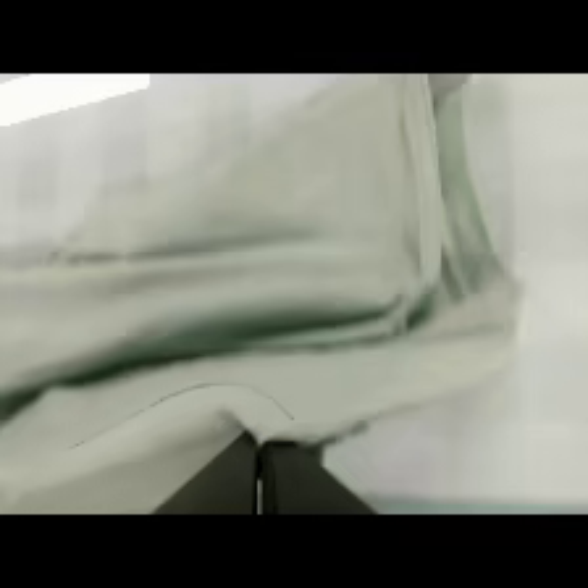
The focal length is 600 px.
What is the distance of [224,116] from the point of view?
40.5cm

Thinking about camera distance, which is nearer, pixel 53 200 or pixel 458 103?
pixel 458 103

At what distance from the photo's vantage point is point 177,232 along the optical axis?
0.384m

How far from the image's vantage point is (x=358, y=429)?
34.5 centimetres

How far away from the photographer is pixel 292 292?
0.343 meters

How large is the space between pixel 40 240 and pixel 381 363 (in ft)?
0.881

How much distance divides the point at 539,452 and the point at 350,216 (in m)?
0.162

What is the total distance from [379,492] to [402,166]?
18.5 centimetres

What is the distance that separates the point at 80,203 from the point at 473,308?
0.282 meters

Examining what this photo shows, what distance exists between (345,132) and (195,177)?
10.1cm

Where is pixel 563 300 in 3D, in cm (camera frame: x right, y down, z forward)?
(16.1, -1.4, 31.5)

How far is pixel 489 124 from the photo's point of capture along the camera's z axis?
33.9cm

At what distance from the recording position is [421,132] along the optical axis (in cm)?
34.3

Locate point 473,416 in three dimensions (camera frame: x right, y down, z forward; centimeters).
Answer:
(11.8, 4.8, 32.4)

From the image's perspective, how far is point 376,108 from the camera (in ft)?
1.168

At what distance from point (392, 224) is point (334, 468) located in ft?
0.471

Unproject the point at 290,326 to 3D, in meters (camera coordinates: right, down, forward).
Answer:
(0.020, 0.000, 0.342)

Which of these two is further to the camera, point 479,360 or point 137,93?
point 137,93

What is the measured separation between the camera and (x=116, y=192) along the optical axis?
42.4 cm

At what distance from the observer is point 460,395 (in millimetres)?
328

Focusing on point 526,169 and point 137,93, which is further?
point 137,93
